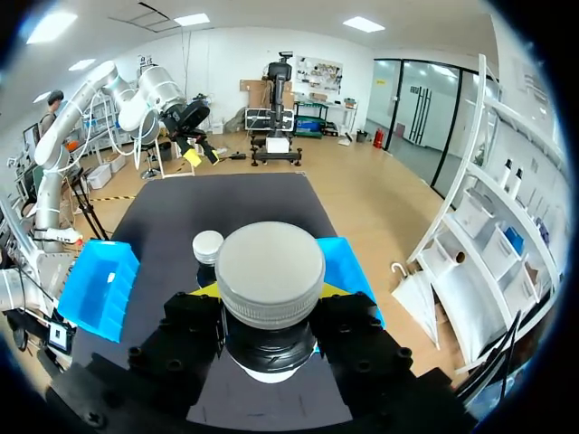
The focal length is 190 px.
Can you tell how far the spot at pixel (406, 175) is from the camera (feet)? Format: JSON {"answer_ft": 9.1}
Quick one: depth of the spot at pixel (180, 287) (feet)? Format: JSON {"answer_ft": 1.1}
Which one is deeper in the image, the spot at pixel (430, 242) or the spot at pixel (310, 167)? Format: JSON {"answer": "spot at pixel (310, 167)"}
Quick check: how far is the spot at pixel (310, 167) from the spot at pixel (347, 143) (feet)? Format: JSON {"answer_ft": 5.3}
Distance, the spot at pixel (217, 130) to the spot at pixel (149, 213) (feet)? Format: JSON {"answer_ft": 12.0}
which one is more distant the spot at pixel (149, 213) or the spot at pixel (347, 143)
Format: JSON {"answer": "spot at pixel (347, 143)"}
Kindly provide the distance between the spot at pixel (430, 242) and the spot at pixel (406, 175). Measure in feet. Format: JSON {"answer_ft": 6.8}
